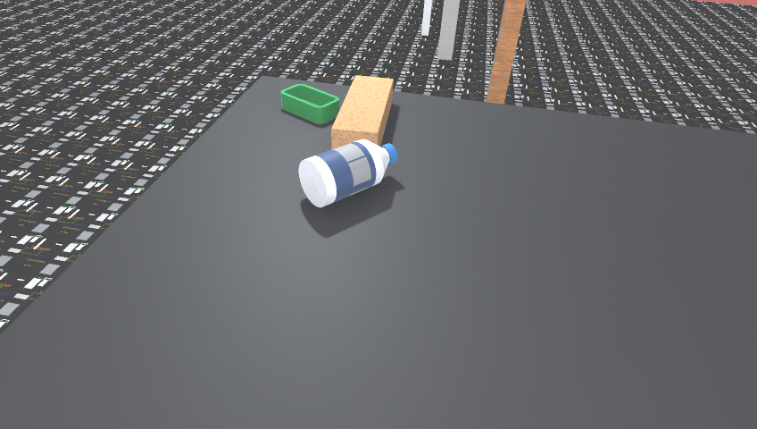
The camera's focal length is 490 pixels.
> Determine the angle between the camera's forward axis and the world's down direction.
Around 53°.
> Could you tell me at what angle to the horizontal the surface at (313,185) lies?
Around 90°.
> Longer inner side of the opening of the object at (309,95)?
Around 89 mm.
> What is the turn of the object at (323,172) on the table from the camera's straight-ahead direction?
Around 49°.
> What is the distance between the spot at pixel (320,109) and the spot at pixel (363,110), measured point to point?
Around 86 mm.
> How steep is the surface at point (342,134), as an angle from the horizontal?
Around 88°.
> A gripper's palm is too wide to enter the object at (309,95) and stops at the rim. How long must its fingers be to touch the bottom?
Around 24 mm.
